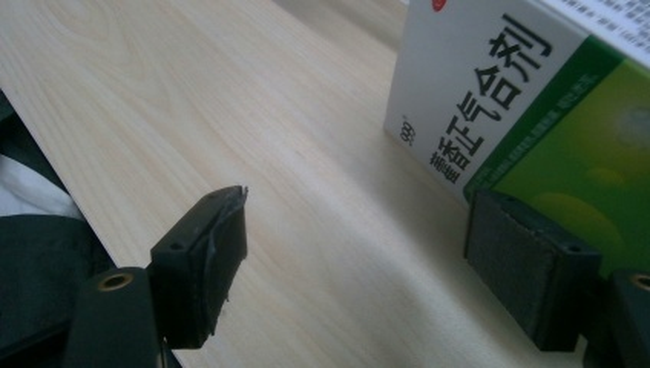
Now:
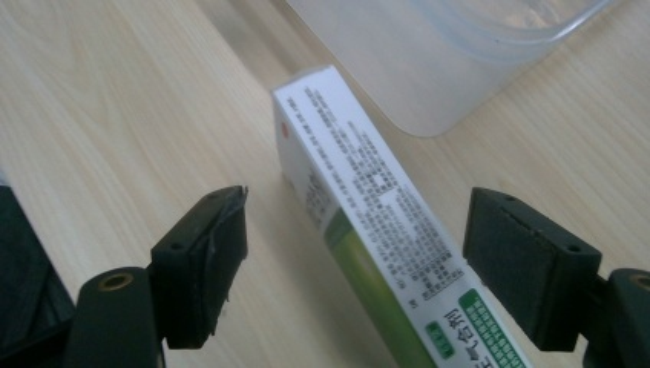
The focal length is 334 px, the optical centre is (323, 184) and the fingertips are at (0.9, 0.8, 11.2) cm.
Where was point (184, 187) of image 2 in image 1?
[267, 160]
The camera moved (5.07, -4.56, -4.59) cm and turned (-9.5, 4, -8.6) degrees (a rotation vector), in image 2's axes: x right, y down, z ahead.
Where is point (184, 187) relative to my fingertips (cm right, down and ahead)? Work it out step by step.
Match in image 1: (267, 160)
Lens distortion: small
With the camera's turn undone = (267, 160) rotated by (9.5, -4, 8.6) degrees = (249, 92)
Parallax in y = 92 - 187 = -95 px
Pixels from centre = 92 - 184 = -92 px
Depth = (focal length * move down - pixels from centre * move ahead) / parallax = (334 * (-4.56) - (-92) * (-4.59)) / (-95) = (-1523.04 - 422.28) / (-95) = -1945.32 / (-95) = 20.5 cm
Right of the camera = (x - centre x) * depth / focal length = (184 - 323) * 20.5 / 334 = -8.5 cm
Down from the camera = (y - centre y) * depth / focal length = (187 - 184) * 20.5 / 334 = 0.2 cm
Offset = (right, down, depth) - fingertips = (-8.5, 0.2, 20.5) - (0.9, 0.8, 11.2) = (-9.4, -0.6, 9.3) cm
If I closed now, would that point be between the fingertips? no
